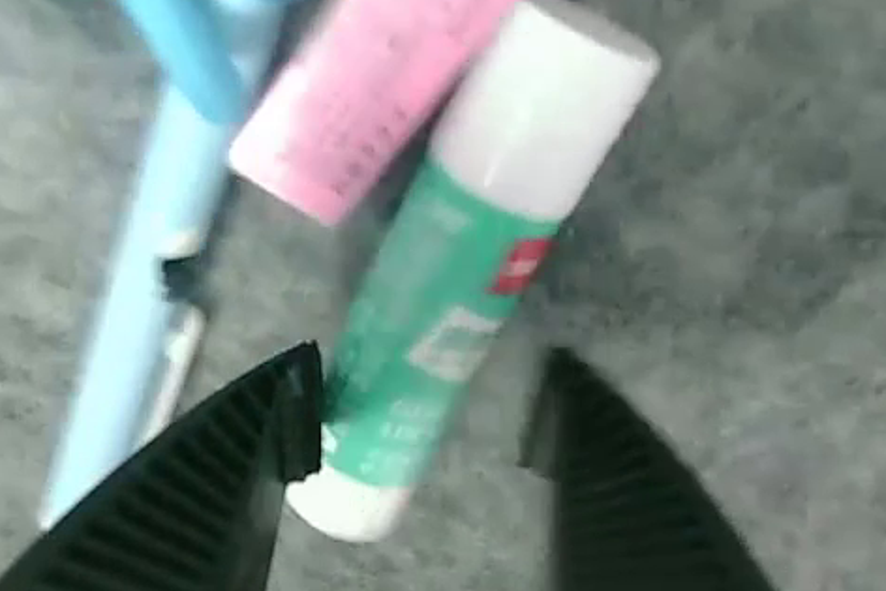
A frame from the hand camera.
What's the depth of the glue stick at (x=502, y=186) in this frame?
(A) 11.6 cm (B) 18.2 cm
(A) 11.6 cm
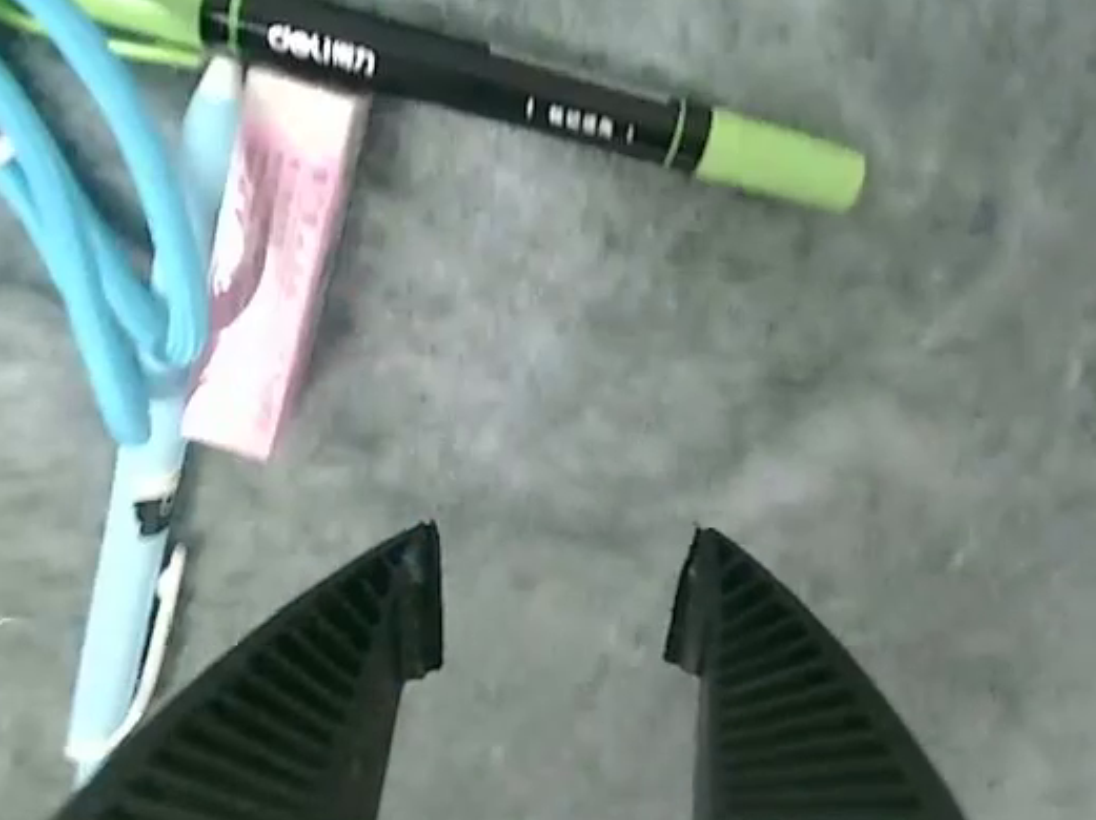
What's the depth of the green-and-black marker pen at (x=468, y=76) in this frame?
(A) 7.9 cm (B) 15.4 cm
(B) 15.4 cm
